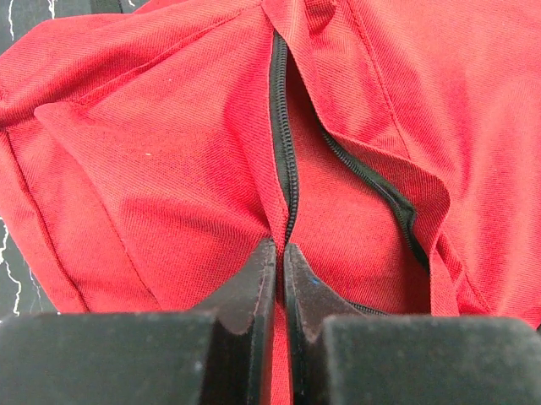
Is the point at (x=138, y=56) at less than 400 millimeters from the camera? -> yes
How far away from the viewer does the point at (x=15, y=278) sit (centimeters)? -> 32.1 centimeters
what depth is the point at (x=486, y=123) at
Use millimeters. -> 212 millimeters
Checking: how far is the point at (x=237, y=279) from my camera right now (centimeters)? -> 10.0 centimeters
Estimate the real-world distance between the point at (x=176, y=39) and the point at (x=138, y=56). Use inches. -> 0.9 inches
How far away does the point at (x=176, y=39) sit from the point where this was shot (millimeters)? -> 195 millimeters
